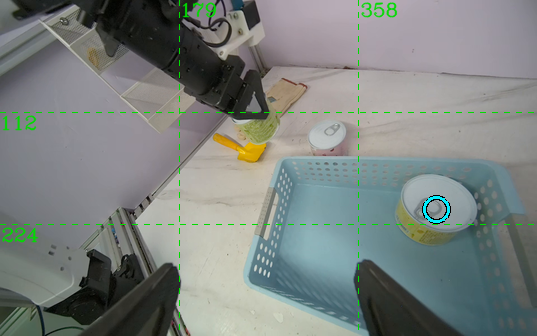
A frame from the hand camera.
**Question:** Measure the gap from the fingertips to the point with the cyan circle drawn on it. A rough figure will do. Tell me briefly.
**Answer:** 265 millimetres from the fingertips.

